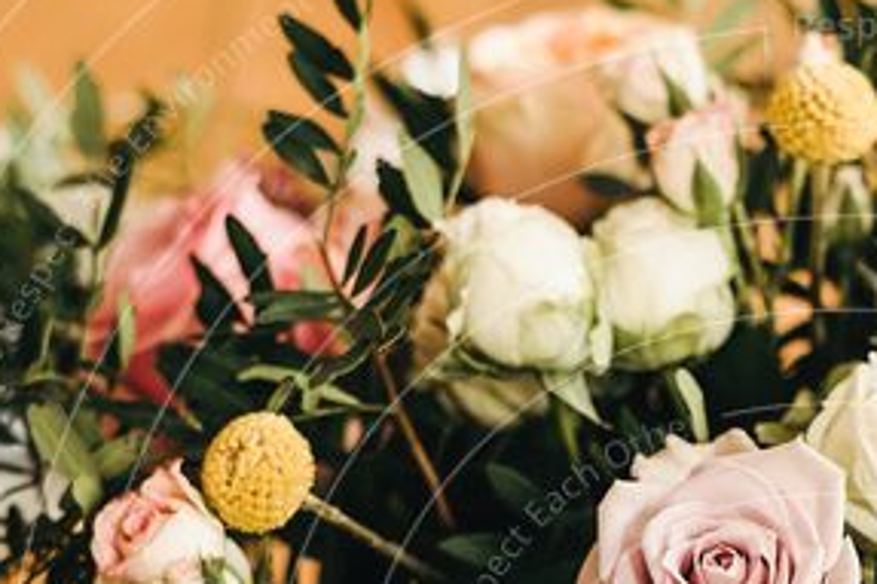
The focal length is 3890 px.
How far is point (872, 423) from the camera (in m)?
0.769
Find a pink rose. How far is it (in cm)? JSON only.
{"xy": [563, 96], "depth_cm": 87.3}
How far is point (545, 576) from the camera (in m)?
0.798
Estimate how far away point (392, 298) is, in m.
0.809
